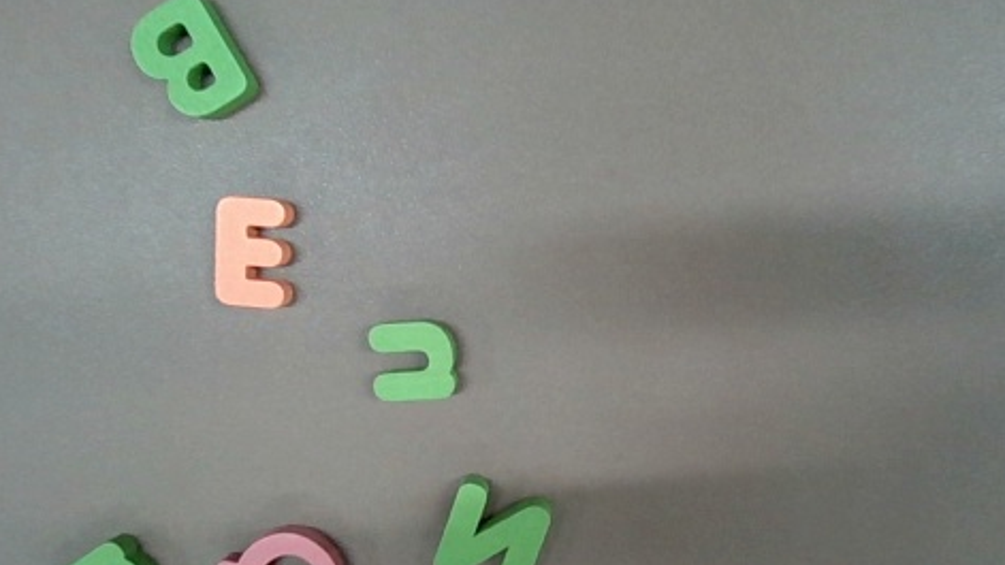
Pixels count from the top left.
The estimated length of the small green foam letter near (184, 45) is 3.4 centimetres.
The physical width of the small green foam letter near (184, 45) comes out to 2.3 centimetres.
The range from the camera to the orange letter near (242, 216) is 23.5 centimetres.
